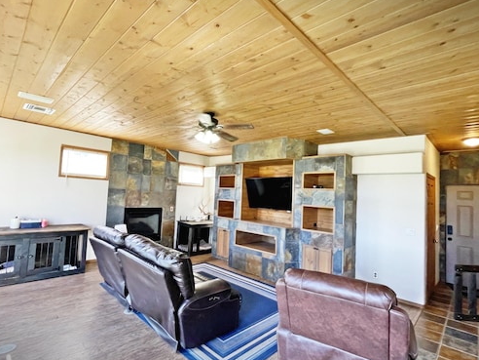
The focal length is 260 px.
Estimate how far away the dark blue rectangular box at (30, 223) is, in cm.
463.7
